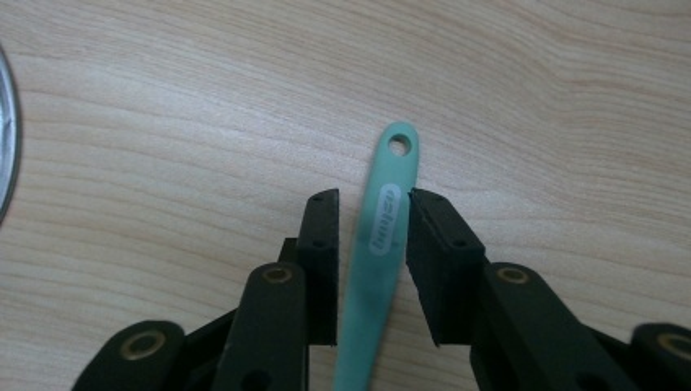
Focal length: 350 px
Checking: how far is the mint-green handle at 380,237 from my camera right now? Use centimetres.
around 10.9 centimetres
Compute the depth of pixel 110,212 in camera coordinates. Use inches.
around 5.0 inches
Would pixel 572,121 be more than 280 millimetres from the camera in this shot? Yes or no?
no
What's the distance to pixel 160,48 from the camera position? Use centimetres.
around 13.0 centimetres
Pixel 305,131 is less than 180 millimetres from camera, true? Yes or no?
yes
